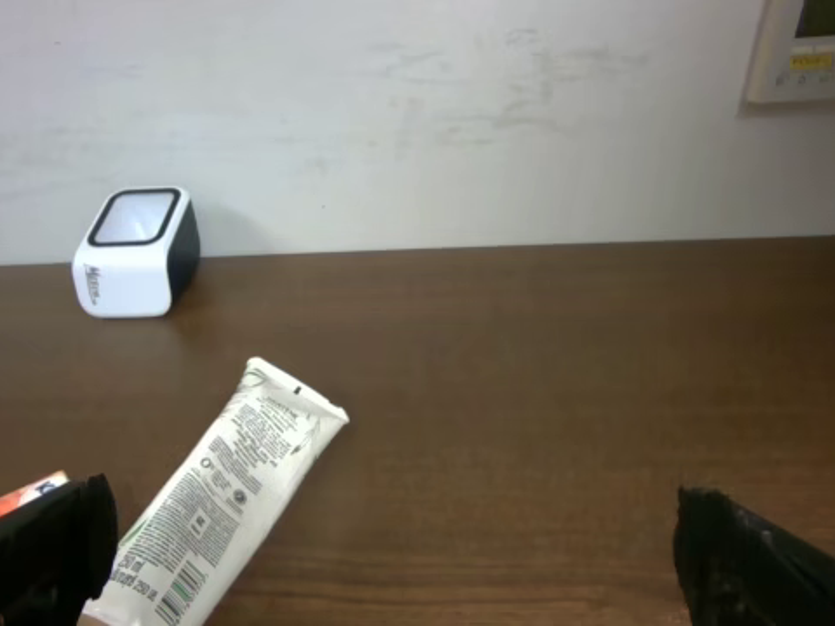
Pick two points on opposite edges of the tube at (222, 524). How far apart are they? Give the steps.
Actual size ~ 5.6 cm
Endpoints: (166, 483), (256, 548)
Size in pixels = sqrt((256 - 166)**2 + (548 - 483)**2) = 111 px
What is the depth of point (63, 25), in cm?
53.6
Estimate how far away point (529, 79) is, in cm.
54.5
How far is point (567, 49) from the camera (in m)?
0.531
